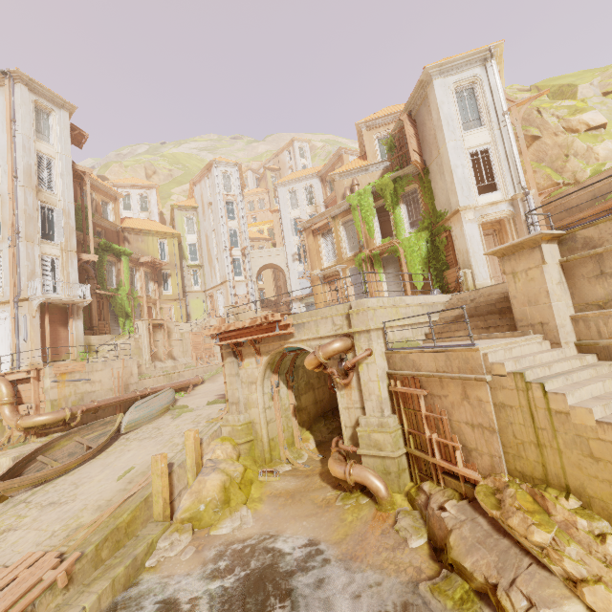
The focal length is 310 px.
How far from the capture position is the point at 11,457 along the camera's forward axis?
11.8 m

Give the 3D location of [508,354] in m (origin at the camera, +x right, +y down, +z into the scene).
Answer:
(4.77, 1.14, 7.22)

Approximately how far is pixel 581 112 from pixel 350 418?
22724mm

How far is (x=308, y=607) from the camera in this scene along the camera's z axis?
7.01 meters

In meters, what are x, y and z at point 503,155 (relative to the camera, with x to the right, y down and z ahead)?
(10.52, -8.02, 16.30)

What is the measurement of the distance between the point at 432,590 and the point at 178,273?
37620mm

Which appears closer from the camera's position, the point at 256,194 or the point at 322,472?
the point at 322,472

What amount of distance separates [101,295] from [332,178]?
23318 millimetres

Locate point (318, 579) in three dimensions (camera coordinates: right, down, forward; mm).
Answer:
(320, 6761, 7578)

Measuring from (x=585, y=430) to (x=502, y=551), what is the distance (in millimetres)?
2943

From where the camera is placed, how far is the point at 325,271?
24812mm

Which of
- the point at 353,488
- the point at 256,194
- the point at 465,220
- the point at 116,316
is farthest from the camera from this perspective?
the point at 256,194

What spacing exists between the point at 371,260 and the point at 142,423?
17582 mm

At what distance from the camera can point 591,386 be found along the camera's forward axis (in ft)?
19.3

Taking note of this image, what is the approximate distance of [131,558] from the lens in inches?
322

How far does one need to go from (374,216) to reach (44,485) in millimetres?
22615

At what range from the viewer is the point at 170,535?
9305 millimetres

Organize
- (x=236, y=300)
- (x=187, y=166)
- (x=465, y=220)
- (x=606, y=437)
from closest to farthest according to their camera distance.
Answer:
(x=606, y=437) → (x=465, y=220) → (x=236, y=300) → (x=187, y=166)

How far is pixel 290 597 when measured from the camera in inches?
296

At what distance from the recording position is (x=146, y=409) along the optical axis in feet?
54.3

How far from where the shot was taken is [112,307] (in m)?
28.5

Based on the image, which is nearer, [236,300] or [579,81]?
[579,81]

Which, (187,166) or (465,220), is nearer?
(465,220)
